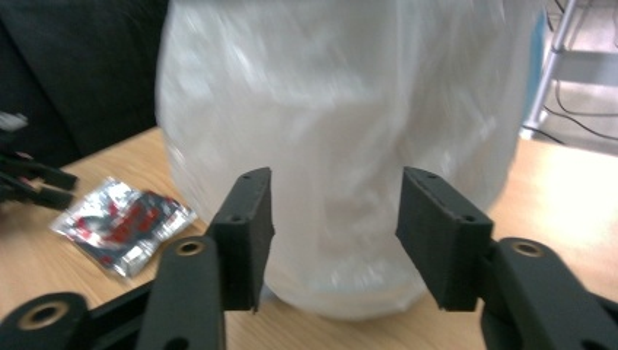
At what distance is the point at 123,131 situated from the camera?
1.268 m

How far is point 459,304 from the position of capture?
0.077 meters

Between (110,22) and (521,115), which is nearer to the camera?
(521,115)

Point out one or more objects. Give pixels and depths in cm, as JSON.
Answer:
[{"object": "bin", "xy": [343, 146], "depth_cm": 14.1}]

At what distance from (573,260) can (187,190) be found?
13.02 inches

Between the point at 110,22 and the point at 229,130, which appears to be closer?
the point at 229,130

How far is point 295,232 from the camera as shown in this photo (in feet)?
0.524

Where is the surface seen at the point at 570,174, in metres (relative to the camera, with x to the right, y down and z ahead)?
(0.317, 0.000, 0.381)

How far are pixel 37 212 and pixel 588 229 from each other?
656 millimetres

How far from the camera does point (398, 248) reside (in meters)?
0.182

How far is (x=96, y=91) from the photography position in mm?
1151

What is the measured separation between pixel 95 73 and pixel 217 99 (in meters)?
1.275

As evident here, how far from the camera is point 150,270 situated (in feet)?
1.074

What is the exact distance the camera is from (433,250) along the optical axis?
0.081m

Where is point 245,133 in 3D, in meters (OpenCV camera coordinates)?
(-0.027, -0.018, 0.137)

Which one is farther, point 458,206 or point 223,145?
point 223,145

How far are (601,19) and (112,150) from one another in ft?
8.398

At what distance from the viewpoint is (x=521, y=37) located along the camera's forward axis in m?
0.164
